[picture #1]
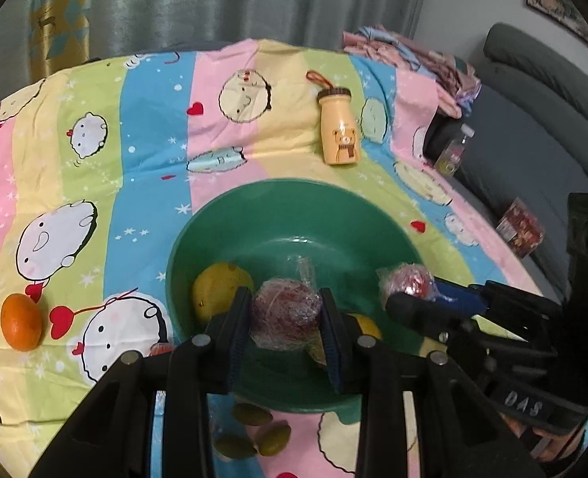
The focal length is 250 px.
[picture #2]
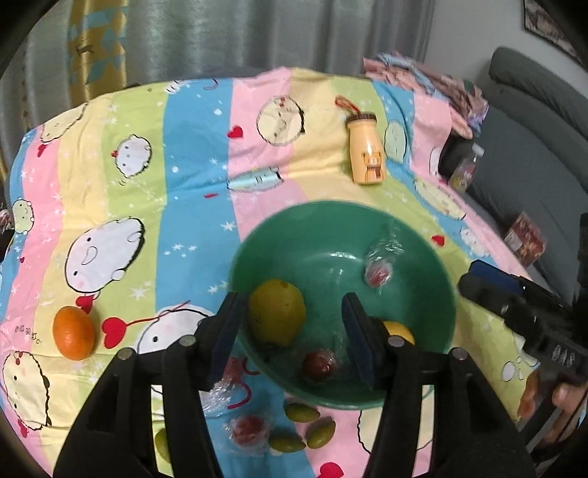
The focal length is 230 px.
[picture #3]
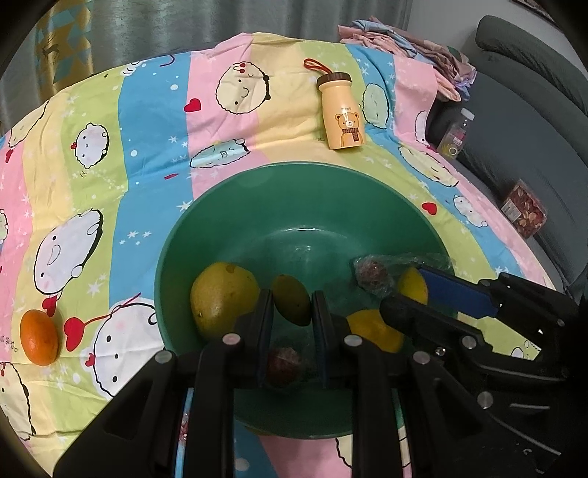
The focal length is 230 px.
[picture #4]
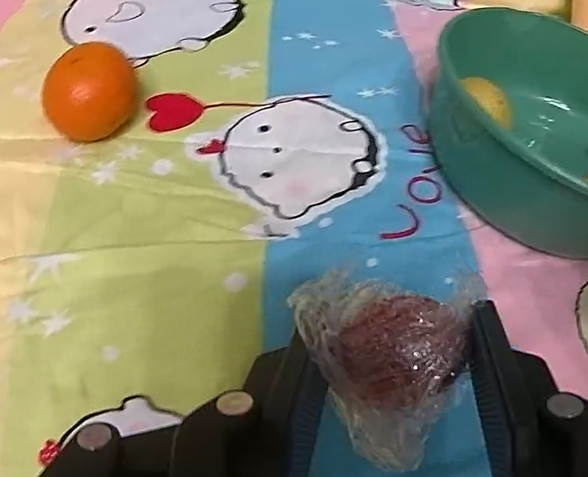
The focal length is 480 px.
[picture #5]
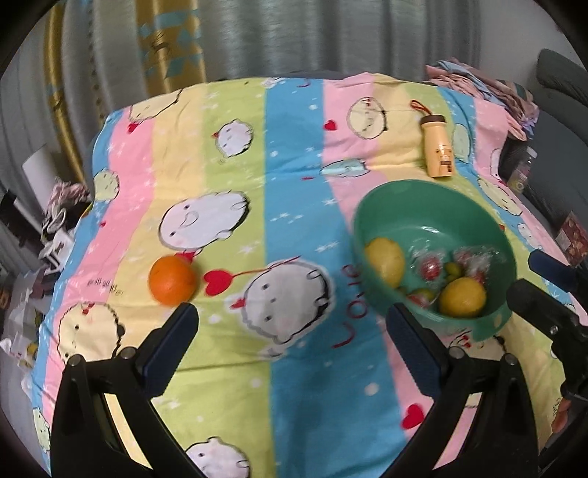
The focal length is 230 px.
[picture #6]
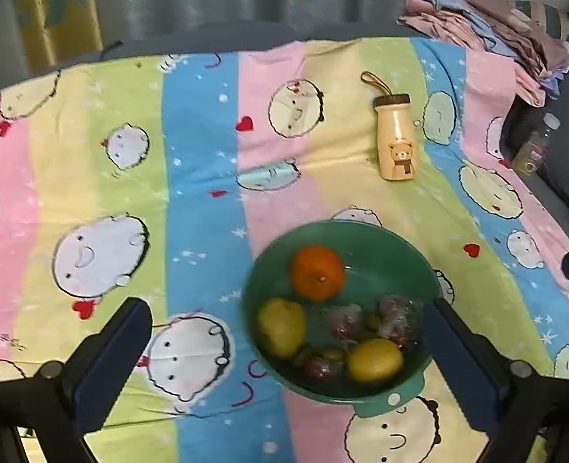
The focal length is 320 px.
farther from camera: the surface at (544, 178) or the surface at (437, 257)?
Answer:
the surface at (544, 178)
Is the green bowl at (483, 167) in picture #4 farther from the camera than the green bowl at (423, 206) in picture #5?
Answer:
nope
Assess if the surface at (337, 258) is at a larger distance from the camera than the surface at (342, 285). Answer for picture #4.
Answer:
yep
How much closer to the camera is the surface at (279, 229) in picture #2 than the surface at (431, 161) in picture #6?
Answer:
13 inches
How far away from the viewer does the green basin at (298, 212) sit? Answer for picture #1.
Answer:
approx. 10 inches
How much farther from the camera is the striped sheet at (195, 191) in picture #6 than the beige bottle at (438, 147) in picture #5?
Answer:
5 inches
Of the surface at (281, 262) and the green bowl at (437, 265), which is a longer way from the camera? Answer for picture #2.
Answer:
the surface at (281, 262)
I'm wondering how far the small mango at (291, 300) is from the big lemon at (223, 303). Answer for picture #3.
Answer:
approx. 2 inches
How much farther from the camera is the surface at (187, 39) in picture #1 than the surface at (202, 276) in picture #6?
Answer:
4 inches
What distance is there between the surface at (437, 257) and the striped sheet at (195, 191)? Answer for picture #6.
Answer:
approx. 15 inches
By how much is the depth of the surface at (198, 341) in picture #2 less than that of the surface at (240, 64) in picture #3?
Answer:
8 inches
